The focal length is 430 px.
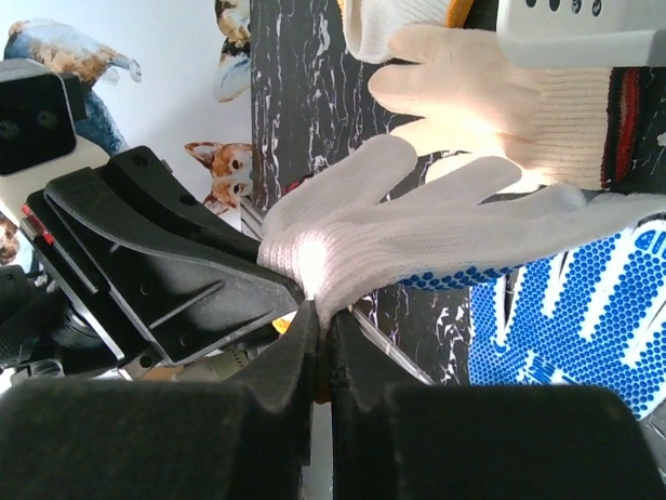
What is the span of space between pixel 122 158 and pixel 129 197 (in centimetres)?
2.0

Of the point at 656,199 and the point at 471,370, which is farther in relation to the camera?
the point at 471,370

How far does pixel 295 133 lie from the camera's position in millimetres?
575

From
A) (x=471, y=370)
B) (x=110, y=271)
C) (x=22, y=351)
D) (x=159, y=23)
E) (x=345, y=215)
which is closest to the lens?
(x=345, y=215)

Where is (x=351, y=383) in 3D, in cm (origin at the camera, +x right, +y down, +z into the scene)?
(0.3, 2.4, 7.5)

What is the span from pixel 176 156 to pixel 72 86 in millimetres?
557

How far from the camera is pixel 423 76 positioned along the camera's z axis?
321 millimetres

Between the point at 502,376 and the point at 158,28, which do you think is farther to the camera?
the point at 158,28

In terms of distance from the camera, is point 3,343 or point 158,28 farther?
point 158,28

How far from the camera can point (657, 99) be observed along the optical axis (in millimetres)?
210

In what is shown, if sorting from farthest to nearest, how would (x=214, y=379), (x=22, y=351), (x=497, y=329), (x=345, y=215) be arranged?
1. (x=214, y=379)
2. (x=497, y=329)
3. (x=22, y=351)
4. (x=345, y=215)

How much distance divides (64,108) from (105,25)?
1.692 ft

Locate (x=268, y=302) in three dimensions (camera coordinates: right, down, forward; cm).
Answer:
(-2.5, 2.1, 16.8)

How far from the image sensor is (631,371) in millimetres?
240

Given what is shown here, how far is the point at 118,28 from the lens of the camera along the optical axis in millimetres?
617

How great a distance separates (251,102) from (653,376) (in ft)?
2.091

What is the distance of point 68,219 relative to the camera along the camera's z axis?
0.605ft

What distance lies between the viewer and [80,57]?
0.608 metres

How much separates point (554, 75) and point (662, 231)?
0.345 ft

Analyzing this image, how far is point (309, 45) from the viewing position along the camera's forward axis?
501mm

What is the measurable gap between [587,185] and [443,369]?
0.720ft

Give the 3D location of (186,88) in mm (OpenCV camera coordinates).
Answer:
(-242, -267, 699)

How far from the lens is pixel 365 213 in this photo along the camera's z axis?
15.6 centimetres
